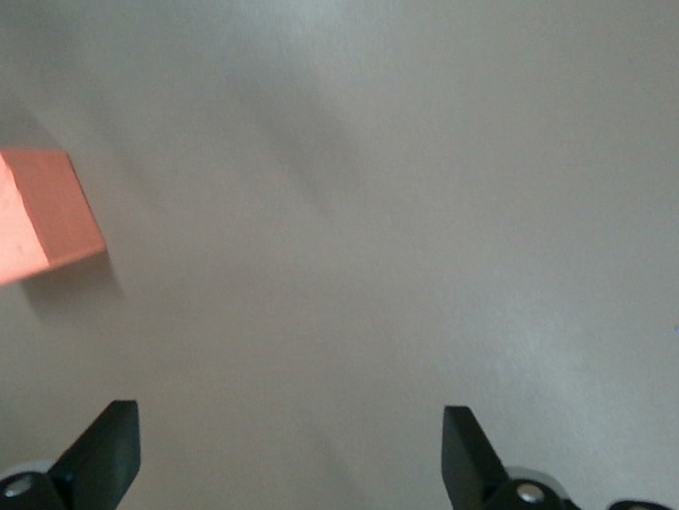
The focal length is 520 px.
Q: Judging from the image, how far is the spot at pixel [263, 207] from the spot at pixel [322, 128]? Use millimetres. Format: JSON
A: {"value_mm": 57}
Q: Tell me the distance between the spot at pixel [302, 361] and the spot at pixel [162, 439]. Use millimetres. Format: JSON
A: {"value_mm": 108}
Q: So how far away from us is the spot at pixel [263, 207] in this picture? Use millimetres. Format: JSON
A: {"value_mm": 304}
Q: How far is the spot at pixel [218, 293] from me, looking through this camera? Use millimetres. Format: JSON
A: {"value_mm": 315}
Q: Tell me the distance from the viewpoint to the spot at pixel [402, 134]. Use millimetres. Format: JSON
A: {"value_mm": 292}
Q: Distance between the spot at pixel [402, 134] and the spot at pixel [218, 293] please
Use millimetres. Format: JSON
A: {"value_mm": 145}
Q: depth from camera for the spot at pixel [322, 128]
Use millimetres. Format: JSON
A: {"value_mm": 294}
